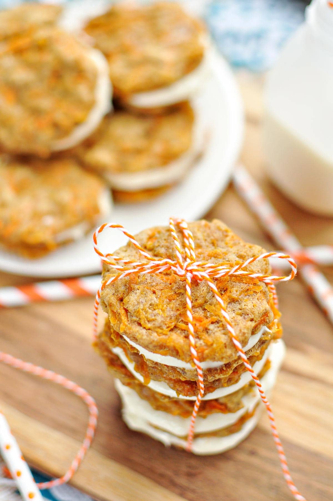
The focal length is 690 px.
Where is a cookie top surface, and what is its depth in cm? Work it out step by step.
Pixel: (167, 296)
Edges: (101, 302), (267, 289)
Span in the image = sqrt((267 - 101)^2 + (302 - 289)^2) = 167 px
Real span ≈ 6.2 cm
Depth = focal length * real span / span in the image = 690 * 6.2 / 167 = 25.6 cm
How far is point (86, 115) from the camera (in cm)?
37.9
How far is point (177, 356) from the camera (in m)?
0.250
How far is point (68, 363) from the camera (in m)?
0.349
